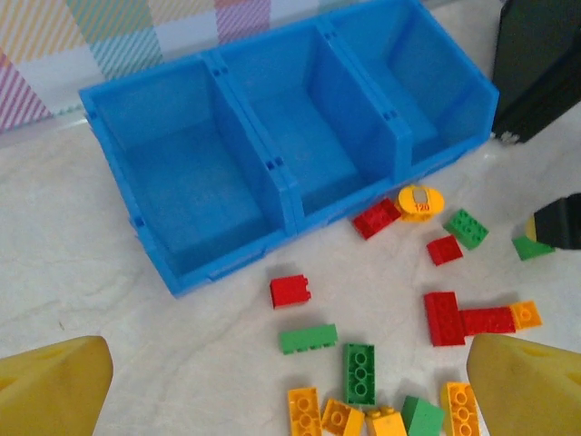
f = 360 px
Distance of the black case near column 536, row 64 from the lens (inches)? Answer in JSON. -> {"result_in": 18}
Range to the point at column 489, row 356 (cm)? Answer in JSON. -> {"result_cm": 8}
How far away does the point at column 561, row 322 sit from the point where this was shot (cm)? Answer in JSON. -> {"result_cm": 46}
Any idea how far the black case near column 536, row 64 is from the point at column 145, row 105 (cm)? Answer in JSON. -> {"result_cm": 51}
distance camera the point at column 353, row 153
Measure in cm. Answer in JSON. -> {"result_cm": 50}
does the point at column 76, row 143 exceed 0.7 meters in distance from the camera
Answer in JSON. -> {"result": false}
